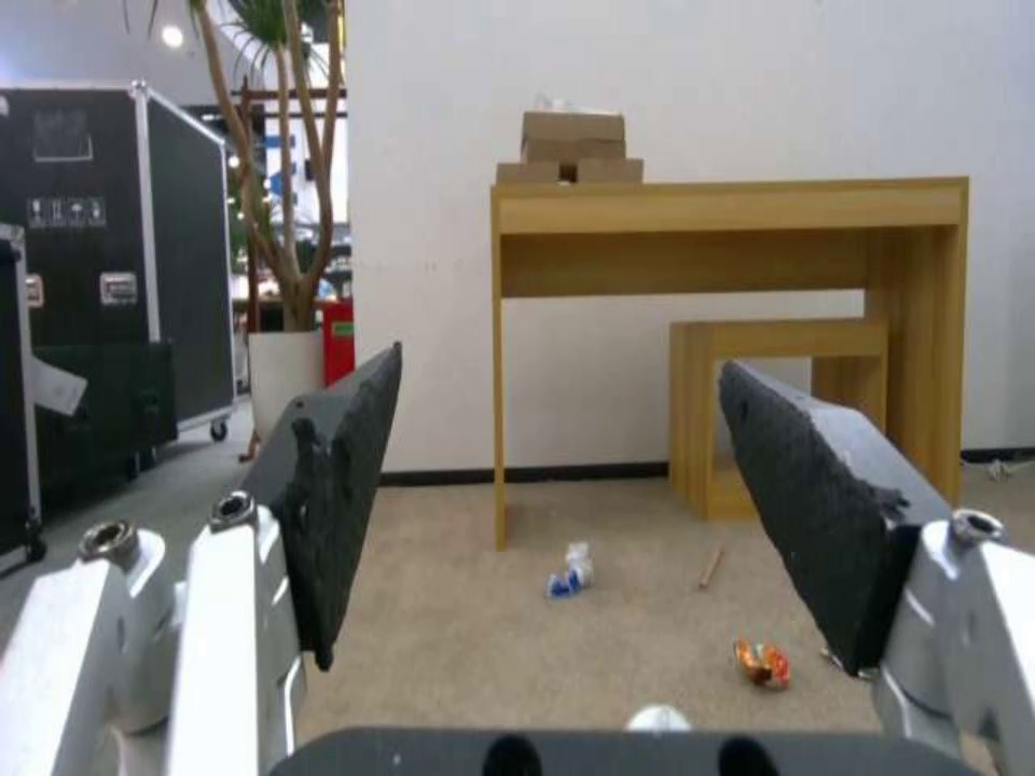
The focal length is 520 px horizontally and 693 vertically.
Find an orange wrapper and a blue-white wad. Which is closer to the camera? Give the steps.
Orange wrapper: pixel (762, 661), depth ≈ 89.2 cm
Blue-white wad: pixel (569, 571), depth ≈ 122.9 cm
Depths: 89.2 < 122.9
Answer: orange wrapper
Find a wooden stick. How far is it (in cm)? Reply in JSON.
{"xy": [712, 565], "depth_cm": 130.8}
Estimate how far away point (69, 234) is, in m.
2.250
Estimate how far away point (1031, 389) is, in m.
2.136
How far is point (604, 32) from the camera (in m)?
1.978
